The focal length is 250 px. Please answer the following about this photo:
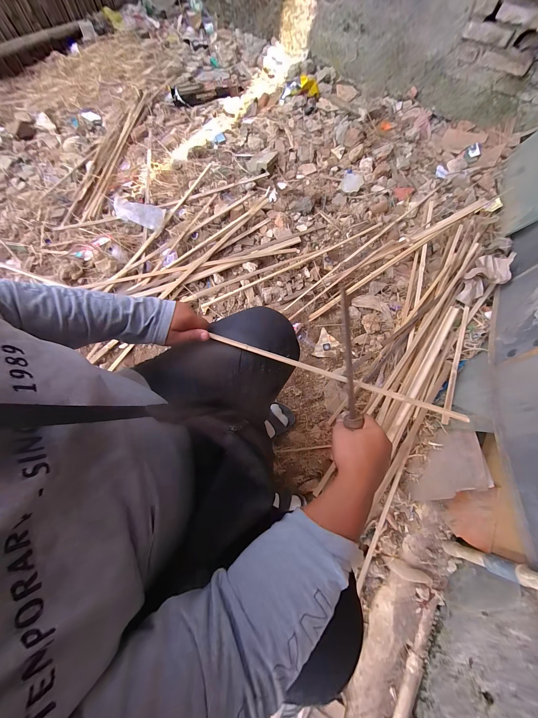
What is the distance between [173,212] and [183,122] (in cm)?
67.2

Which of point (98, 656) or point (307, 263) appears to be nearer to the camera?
point (98, 656)

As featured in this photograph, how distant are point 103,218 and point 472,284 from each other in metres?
1.433

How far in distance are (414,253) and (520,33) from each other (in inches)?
45.78

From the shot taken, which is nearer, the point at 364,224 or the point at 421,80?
the point at 364,224

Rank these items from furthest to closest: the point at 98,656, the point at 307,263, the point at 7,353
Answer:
the point at 307,263 > the point at 7,353 > the point at 98,656

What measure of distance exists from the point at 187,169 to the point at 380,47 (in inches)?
50.67

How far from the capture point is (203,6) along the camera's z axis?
1.553 meters

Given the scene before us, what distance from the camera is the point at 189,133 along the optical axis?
1274mm

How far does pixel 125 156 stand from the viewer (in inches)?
44.41

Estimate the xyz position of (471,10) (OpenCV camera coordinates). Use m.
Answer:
(0.901, -1.553, 1.117)

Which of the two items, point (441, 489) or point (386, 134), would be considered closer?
point (441, 489)

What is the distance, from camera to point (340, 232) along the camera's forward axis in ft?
3.542

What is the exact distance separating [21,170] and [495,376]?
2.019m

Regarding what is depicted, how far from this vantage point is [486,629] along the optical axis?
1.670 feet

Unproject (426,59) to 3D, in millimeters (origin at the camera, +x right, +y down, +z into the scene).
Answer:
(800, -1524, 1276)

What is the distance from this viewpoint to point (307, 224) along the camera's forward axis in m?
1.055

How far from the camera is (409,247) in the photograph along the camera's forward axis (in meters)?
0.968

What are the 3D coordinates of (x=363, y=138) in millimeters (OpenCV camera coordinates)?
(484, -1122, 1277)

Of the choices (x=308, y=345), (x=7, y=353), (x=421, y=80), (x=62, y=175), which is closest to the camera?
(x=7, y=353)

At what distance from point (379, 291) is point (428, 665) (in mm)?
1031

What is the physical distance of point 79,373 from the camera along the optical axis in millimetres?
253

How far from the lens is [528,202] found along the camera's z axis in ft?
3.379
